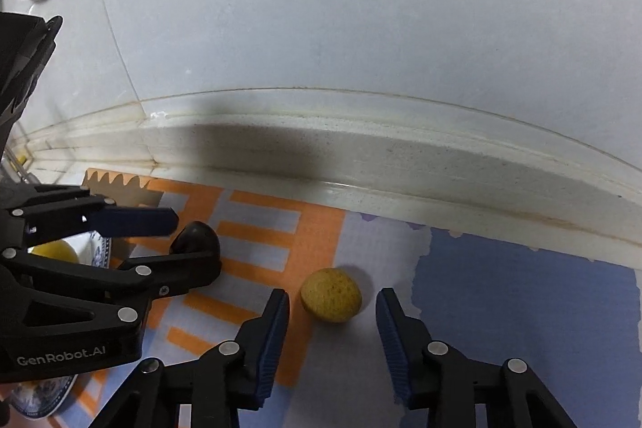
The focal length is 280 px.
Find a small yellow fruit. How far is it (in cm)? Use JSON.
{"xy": [329, 294], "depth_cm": 11.8}
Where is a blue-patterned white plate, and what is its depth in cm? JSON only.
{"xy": [97, 247], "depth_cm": 14.9}
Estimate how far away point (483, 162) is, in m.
0.141
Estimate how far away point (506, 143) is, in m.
0.135
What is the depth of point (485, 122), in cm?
13.4
